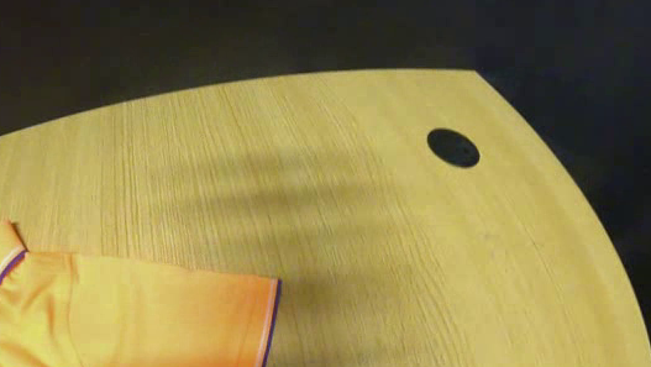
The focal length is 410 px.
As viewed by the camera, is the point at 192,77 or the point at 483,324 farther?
the point at 192,77

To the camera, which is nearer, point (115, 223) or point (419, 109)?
point (115, 223)

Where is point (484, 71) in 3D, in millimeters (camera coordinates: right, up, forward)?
(223, 173, 478)

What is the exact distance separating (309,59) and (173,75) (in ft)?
0.46

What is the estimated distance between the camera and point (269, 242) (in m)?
0.27

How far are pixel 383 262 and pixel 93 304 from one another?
7.89 inches

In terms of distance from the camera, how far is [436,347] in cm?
23.1

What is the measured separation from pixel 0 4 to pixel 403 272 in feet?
1.25

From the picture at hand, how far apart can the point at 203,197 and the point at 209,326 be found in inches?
4.57

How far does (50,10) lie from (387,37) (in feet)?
1.03

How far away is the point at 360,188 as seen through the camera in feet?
1.03

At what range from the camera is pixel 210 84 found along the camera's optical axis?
392mm

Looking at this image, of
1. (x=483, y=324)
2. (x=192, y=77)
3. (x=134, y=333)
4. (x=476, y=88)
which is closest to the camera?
(x=134, y=333)

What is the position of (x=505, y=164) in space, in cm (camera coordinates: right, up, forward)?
(18.2, 3.0, 36.5)

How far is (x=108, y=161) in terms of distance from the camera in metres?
0.31

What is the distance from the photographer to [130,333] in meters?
0.20

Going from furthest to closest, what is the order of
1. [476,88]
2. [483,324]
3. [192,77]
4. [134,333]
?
[476,88]
[192,77]
[483,324]
[134,333]

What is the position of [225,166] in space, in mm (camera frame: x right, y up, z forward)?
(-80, 16, 316)

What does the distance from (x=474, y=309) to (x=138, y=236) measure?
0.813 feet

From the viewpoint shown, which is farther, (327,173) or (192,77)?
(192,77)

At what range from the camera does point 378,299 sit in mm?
250

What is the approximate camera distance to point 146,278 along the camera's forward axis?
0.769ft

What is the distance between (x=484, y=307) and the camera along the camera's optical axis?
0.842ft
